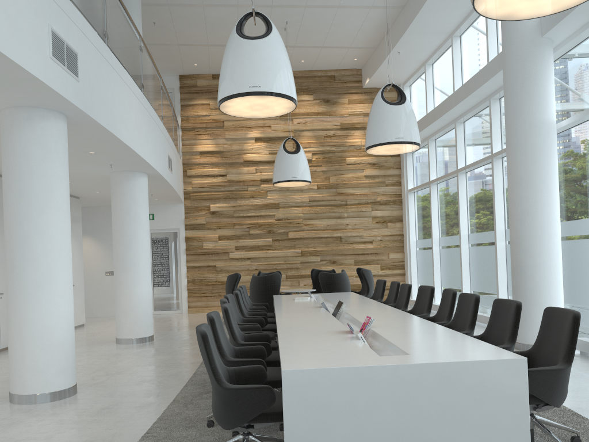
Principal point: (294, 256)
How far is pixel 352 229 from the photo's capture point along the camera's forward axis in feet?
47.2

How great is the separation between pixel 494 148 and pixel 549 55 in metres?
2.53

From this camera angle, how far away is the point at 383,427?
3.06m

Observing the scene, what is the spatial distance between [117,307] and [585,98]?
26.5 ft

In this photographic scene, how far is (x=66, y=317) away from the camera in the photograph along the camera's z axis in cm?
553

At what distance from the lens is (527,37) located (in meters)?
6.97

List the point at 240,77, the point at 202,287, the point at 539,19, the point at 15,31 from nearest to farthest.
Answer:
the point at 15,31, the point at 240,77, the point at 539,19, the point at 202,287

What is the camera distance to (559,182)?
7633 mm

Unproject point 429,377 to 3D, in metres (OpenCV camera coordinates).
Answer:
(0.81, 0.73, 3.08)

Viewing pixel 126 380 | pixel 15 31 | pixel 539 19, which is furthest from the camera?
pixel 539 19

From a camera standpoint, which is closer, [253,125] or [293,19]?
[293,19]

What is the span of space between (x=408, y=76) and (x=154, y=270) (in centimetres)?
874

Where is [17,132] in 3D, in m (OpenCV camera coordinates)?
(-2.88, -1.29, 5.31)

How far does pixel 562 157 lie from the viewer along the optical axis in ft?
24.7

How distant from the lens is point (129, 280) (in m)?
9.10

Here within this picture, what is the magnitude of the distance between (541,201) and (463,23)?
17.4ft

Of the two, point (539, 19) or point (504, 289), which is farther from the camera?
point (504, 289)

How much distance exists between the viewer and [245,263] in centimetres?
1432

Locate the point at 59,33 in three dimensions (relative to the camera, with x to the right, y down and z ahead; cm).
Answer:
(-232, -220, 503)

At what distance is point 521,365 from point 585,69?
5.58 metres

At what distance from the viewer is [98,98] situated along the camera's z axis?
6.05 metres

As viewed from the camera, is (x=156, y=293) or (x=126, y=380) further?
(x=156, y=293)

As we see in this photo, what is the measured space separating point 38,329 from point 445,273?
9379 millimetres
